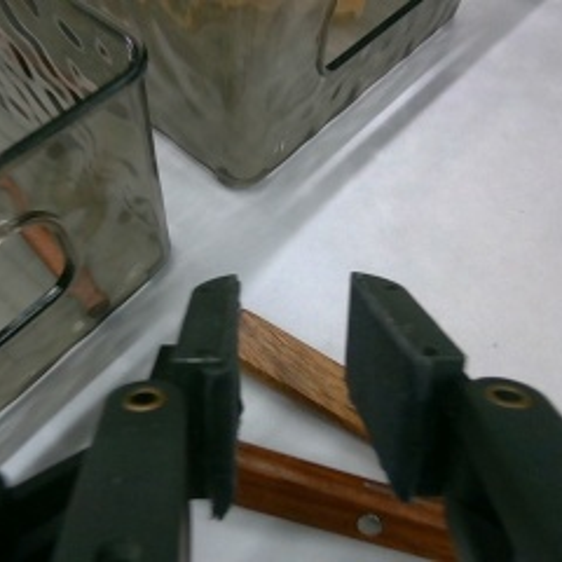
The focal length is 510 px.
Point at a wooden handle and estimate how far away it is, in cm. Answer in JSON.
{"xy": [296, 490], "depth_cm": 12.3}
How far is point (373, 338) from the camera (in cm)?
8.9
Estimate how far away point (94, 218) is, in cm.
11.9
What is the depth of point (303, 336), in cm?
15.7
